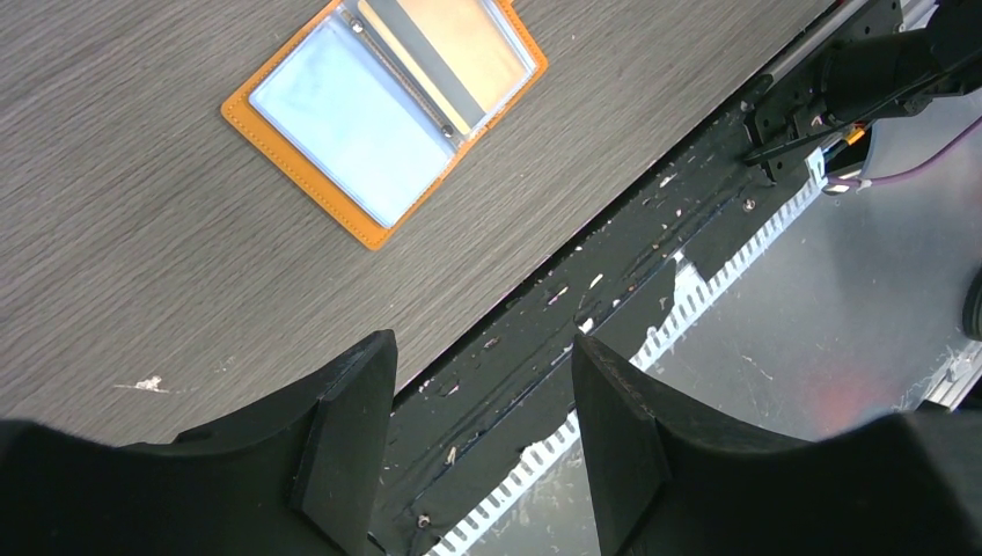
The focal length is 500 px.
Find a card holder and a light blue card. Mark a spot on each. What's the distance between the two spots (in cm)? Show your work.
Card holder: pixel (373, 101), depth ≈ 26.3 cm
Light blue card: pixel (332, 101), depth ≈ 25.4 cm
Gap in the image plane ≈ 1.9 cm
Depth gap = 26.3 − 25.4 = 0.9 cm
Distance = √(gap in the image plane² + depth gap²) = √(1.9² + 0.9²) = 2.1 cm
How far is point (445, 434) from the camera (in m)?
0.33
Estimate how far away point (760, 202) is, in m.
0.42
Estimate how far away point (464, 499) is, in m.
0.35
